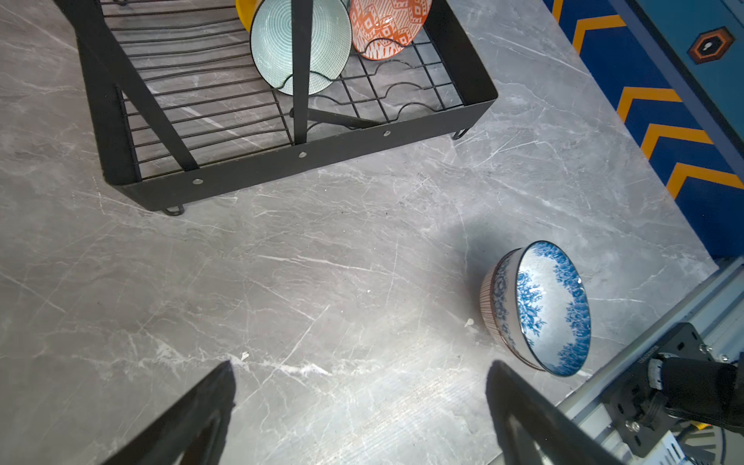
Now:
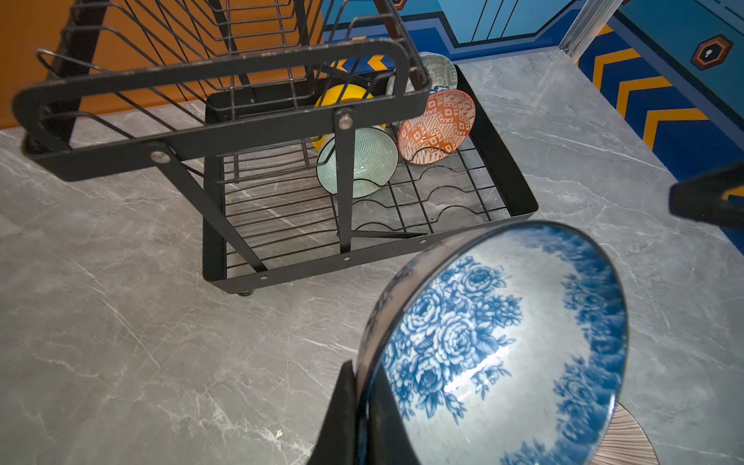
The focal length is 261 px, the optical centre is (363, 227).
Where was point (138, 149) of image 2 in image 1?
moved
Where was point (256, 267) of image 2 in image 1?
[184, 164]
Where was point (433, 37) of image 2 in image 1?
out of view
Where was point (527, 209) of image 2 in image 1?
[486, 97]
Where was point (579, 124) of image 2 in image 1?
[523, 28]
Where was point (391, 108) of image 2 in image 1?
out of view
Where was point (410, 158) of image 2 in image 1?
[363, 50]
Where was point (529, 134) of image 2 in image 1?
[480, 35]
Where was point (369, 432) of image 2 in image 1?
on the gripper
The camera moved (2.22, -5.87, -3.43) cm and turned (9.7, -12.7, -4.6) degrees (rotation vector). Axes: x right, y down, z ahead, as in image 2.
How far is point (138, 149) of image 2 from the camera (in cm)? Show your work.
Match in image 1: it moved, so can't triangulate
Depth ~ 12.7 cm
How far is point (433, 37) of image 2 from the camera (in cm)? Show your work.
Match in image 1: out of view, so can't triangulate
Depth ~ 53.4 cm
